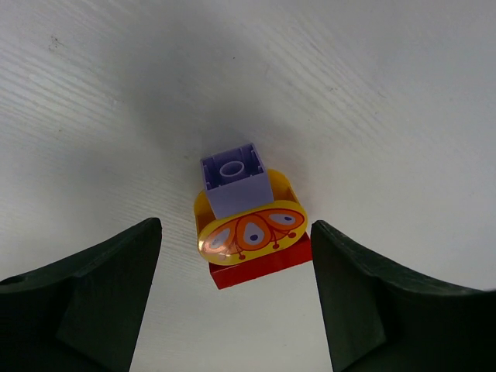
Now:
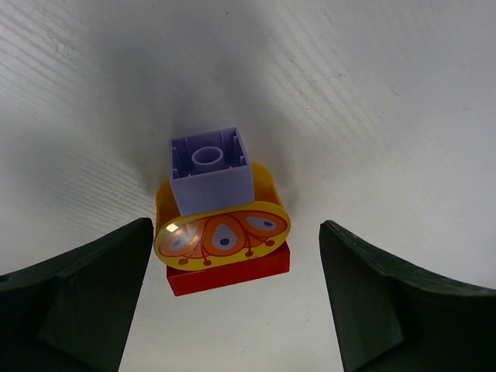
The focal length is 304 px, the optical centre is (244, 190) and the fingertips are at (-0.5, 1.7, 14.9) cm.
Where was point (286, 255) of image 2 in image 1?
[307, 245]
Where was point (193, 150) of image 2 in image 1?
[220, 166]
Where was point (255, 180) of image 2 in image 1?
[272, 183]
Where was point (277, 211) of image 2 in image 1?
[294, 207]
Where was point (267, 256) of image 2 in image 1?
[291, 247]
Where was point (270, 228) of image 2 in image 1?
[290, 222]
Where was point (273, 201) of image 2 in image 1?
[290, 199]
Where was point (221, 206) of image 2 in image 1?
[247, 208]
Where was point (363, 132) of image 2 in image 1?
[362, 132]
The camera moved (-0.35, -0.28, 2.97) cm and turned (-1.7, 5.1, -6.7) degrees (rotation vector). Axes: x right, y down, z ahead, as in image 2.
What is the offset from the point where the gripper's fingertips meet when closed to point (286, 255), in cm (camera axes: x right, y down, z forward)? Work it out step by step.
In image 1: (307, 245)
Lens distortion: small, but the point shifts too little to triangulate reliably
Depth ≈ 15.7 cm
Right of the camera = (x − centre x) × depth ÷ focal length = (286 − 244) × 15.7 ÷ 304 = 2.2 cm
Down from the camera = (y − centre y) × depth ÷ focal length = (255 − 190) × 15.7 ÷ 304 = 3.4 cm
Offset = (right, down, depth) − fingertips = (2.2, 3.4, 15.7) − (-0.5, 1.7, 14.9) = (2.7, 1.7, 0.8) cm
Is that point where the fingertips would close? maybe
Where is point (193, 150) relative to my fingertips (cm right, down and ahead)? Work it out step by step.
In image 1: (220, 166)
Lens distortion: small
With the camera's turn undone = (220, 166) rotated by (1.7, -5.1, 6.7) degrees = (196, 152)
Disparity in x = 196 − 193 = 3 px, too small to triangulate
Depth ≈ 13.4 cm
Right of the camera = (x − centre x) × depth ÷ focal length = (193 − 244) × 13.4 ÷ 304 = -2.2 cm
Down from the camera = (y − centre y) × depth ÷ focal length = (150 − 190) × 13.4 ÷ 304 = -1.8 cm
Offset = (right, down, depth) − fingertips = (-2.2, -1.8, 13.4) − (-0.5, 1.7, 14.9) = (-1.7, -3.5, -1.5) cm
Is that point where the fingertips would close? no
